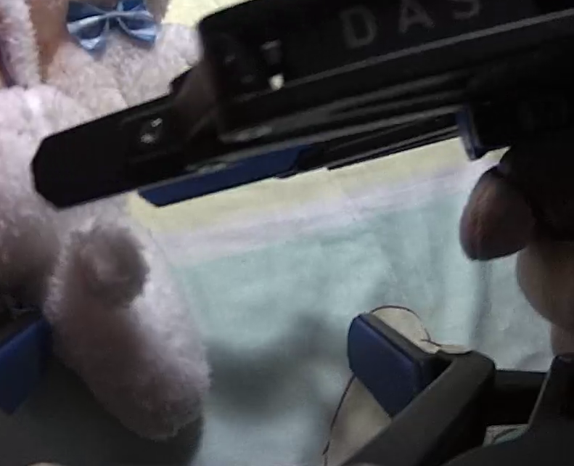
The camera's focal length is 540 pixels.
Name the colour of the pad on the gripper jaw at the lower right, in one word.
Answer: Blue
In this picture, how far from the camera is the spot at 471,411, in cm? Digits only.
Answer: 8.5
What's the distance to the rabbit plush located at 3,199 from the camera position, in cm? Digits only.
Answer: 12.9
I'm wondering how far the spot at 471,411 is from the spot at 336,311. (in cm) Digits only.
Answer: 15.2
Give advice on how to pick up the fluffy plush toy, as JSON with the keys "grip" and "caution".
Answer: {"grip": "gentle squeeze around the soft body", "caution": "avoid pulling on the bow"}
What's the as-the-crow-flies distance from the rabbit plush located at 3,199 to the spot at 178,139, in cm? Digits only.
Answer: 6.2
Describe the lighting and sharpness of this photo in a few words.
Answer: Dim and slightly blurry
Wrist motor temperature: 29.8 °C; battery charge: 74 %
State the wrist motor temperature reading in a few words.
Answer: 29.8 °C
